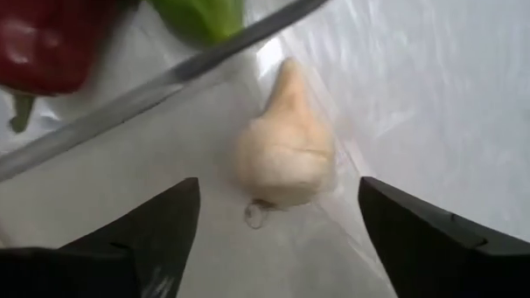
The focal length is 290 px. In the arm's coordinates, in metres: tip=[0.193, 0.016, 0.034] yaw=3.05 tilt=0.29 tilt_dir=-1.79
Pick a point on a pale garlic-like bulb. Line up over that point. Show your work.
Pale garlic-like bulb: at (286, 149)
Spot straight below the gripper: (268, 171)
Error right in the picture ≈ 0.008 m
Error up in the picture ≈ 0.014 m
Picture right, in the arm's axes = (cos(yaw), sin(yaw)) = (cos(3.05), sin(3.05)) = (-0.996, 0.091)
Picture up, in the arm's axes = (-sin(yaw), cos(yaw)) = (-0.091, -0.996)
Move = error right × picture right + error up × picture up = 0.008 × (-0.996, 0.091) + 0.014 × (-0.091, -0.996) = (-0.009, -0.013) m
New position = tip + move = (0.193, 0.016) + (-0.009, -0.013) = (0.184, 0.003) m
Length of the move = √((-0.009)² + (-0.013)²) = 0.016 m
Lined up before moving (within 0.02 m)? 0.016 < 0.02, so yes
